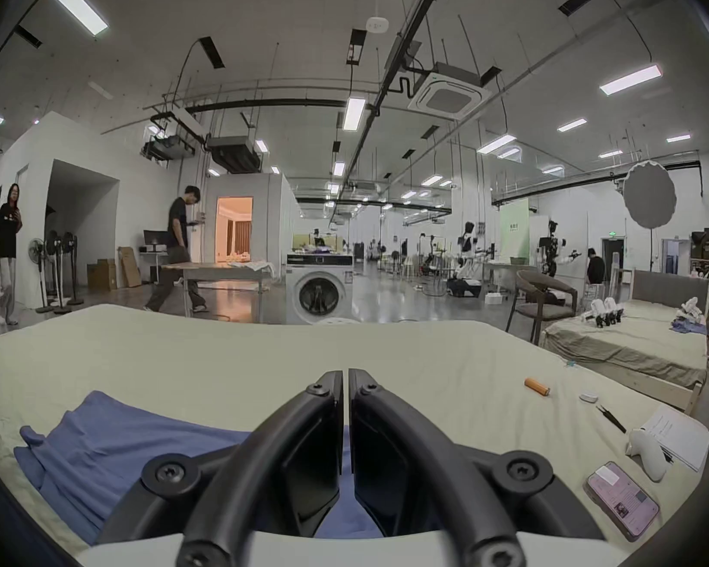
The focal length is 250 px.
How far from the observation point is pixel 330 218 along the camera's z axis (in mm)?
8095

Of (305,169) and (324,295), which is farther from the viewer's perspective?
(305,169)

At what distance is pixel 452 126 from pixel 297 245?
250.98 inches

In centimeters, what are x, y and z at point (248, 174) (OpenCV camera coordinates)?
(-302.1, -306.3, 611.3)

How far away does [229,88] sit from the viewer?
173.17 inches

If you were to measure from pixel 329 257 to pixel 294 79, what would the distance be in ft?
17.761

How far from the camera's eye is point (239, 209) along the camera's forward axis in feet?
21.773

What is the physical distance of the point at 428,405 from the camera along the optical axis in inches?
17.90

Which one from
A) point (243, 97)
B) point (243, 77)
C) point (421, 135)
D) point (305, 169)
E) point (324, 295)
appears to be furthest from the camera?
point (305, 169)

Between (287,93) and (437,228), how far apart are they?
664.0cm

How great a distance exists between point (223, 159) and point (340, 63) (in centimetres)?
367.3

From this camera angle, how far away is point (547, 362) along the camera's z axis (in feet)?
1.917

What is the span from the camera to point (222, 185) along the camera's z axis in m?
5.988

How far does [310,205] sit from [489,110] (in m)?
6.594

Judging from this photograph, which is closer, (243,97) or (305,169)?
(243,97)

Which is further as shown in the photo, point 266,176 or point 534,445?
point 266,176

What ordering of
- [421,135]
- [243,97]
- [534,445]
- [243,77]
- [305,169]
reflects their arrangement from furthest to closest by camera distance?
[305,169], [421,135], [243,97], [243,77], [534,445]

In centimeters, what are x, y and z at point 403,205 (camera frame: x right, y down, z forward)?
(170.7, -270.4, 816.0)

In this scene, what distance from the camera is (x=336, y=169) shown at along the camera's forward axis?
7.207 metres

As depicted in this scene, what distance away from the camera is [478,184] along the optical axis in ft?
20.810

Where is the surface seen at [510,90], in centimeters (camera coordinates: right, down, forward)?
(300.7, -358.5, 302.5)

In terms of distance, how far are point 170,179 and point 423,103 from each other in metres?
6.385

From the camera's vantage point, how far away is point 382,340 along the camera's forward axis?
838 millimetres
